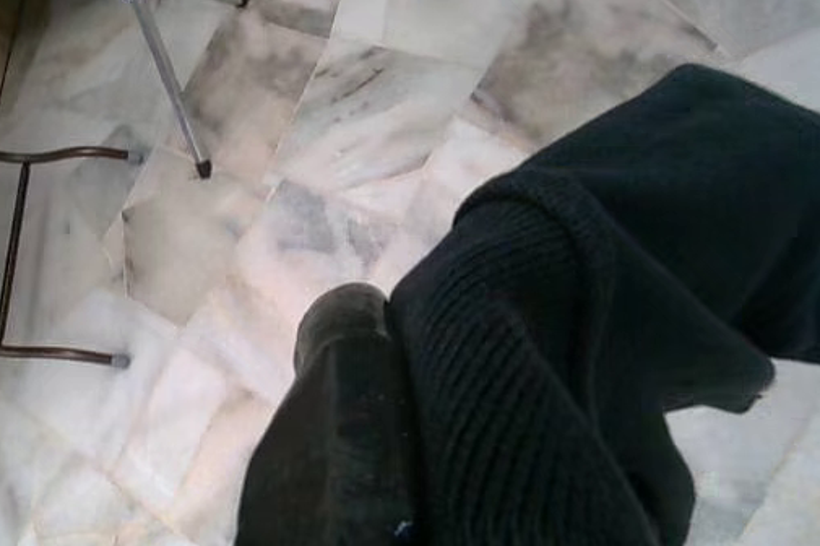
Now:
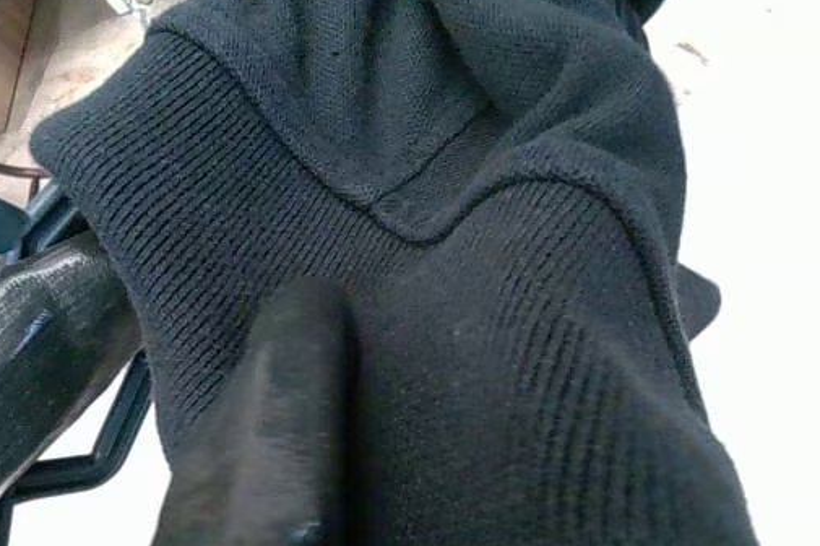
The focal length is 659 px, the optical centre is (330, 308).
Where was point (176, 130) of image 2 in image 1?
moved
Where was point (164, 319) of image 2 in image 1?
moved
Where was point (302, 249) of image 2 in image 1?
moved
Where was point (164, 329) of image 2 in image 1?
moved
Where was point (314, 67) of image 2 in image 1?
moved
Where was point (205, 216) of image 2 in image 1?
moved
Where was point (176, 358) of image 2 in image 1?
moved
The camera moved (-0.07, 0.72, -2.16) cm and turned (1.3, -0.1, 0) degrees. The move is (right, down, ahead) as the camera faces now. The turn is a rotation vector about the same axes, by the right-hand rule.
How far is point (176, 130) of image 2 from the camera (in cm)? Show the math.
Same point in image 1: it moved, so can't triangulate
Estimated depth ≈ 10.1 cm
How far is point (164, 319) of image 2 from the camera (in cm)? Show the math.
Same point in image 1: it moved, so can't triangulate
Estimated depth ≈ 9.6 cm
